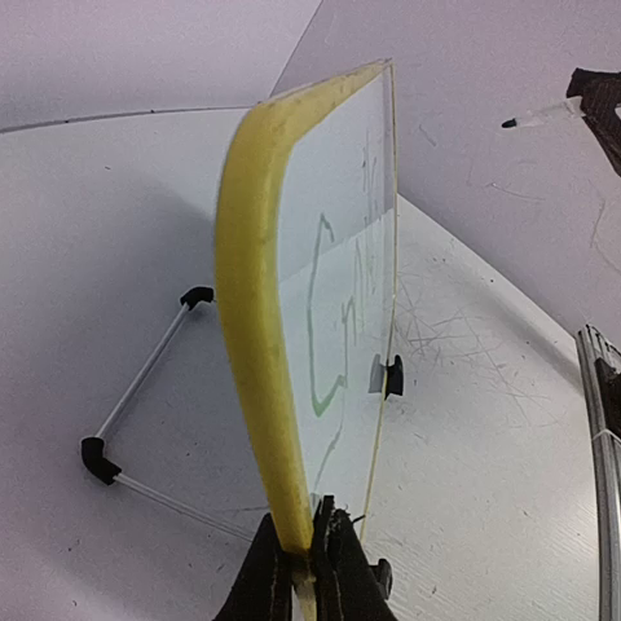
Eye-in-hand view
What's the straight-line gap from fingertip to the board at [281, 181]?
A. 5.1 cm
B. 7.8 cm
B
